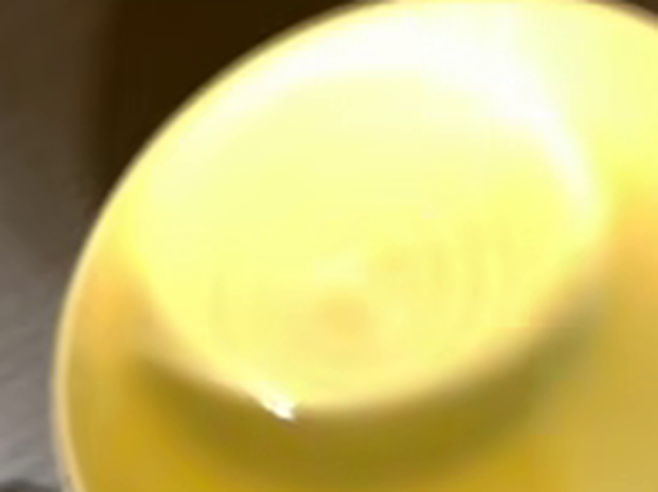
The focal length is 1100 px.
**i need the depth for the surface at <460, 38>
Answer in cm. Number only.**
18.9

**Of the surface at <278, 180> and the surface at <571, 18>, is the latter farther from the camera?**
No.

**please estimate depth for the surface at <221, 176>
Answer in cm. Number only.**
19.6

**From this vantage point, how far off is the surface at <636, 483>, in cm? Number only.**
20.6

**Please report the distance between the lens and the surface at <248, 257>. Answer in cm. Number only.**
20.3

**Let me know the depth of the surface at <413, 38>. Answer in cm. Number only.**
19.0

